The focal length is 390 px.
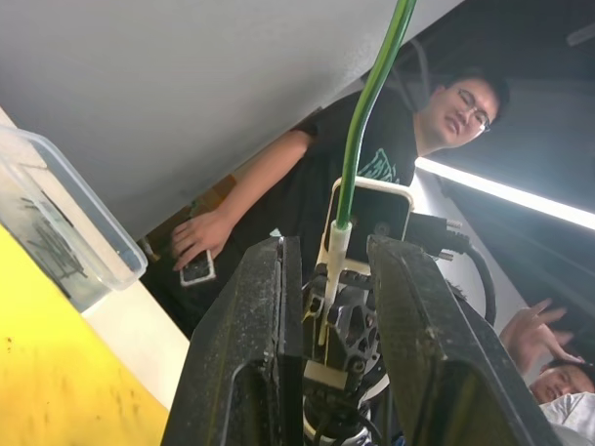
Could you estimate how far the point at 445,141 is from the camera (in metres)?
1.00

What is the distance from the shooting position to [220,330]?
0.07 m

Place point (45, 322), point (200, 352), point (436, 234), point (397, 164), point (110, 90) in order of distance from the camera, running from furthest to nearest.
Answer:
point (397, 164) > point (110, 90) > point (45, 322) > point (436, 234) > point (200, 352)

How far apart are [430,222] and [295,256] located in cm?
14.5

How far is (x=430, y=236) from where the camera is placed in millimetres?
206

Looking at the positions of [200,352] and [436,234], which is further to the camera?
[436,234]

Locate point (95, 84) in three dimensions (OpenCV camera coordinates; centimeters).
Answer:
(-37.4, -25.6, 70.0)

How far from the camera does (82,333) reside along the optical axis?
342 millimetres

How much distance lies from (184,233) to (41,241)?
0.42 metres

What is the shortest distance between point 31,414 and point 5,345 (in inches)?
2.01

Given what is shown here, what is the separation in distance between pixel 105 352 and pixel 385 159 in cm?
76.1

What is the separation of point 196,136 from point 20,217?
20.82 inches

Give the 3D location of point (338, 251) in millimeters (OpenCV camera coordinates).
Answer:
(11, 8, 102)

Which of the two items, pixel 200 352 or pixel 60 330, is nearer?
pixel 200 352

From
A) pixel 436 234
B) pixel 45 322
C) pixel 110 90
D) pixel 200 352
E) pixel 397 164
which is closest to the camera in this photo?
pixel 200 352

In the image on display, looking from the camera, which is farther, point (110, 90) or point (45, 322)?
point (110, 90)

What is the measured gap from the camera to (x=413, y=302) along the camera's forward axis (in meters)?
0.07

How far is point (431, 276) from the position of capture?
7.5cm

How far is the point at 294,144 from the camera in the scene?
0.88 metres

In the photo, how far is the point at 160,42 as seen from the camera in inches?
28.08

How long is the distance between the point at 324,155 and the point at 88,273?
60.8 cm

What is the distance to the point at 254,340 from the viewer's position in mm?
61

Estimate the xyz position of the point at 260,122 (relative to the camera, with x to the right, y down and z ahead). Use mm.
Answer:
(-91, -244, 931)
